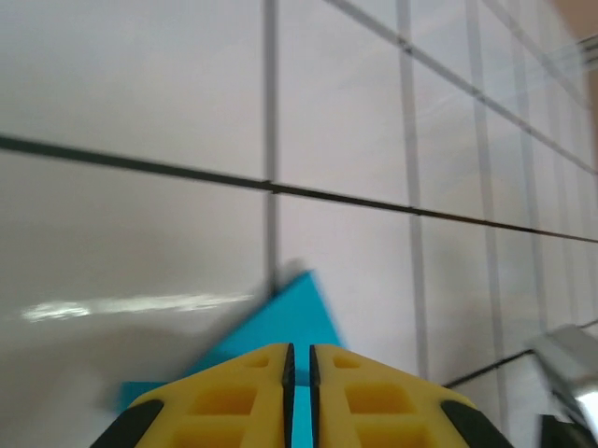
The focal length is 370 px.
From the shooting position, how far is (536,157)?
0.37 metres

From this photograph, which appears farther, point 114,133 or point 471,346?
point 471,346

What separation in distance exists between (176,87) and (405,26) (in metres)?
0.17

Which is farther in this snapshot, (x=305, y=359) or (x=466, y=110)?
(x=466, y=110)

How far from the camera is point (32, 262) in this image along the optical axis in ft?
0.30

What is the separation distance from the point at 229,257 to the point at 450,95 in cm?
20.6

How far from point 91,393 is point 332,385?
6.8cm

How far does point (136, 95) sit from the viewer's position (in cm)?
11.3

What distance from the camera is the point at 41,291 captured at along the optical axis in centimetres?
9.2

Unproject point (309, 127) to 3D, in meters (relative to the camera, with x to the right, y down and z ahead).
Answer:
(0.005, -0.043, 0.160)

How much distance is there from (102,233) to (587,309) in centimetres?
52.1

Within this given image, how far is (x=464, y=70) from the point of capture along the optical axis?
273 mm

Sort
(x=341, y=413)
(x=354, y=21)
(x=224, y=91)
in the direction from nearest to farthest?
(x=341, y=413) < (x=224, y=91) < (x=354, y=21)

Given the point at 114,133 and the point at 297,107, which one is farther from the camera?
the point at 297,107

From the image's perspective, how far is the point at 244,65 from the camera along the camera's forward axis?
0.461ft

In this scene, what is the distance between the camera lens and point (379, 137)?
19.3 cm

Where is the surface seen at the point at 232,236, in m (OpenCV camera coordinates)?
(-0.023, 0.004, 0.129)

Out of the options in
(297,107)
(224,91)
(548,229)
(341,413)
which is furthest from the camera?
(548,229)

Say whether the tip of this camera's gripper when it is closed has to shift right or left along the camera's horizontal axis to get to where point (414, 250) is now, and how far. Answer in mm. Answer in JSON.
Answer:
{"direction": "right", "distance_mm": 63}

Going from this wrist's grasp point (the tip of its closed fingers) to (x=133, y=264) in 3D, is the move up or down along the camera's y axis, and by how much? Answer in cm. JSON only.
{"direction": "up", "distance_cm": 2.3}

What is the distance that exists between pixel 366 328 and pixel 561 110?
0.45m

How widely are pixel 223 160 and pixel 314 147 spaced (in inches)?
1.82

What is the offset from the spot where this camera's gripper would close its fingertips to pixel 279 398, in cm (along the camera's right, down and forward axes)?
(-0.5, -0.3, -2.7)

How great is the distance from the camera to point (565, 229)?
40.7 centimetres

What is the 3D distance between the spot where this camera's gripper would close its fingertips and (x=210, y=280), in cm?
4.5

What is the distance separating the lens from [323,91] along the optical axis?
0.17 metres

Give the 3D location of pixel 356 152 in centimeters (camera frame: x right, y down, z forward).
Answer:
(2.9, -3.6, 17.9)
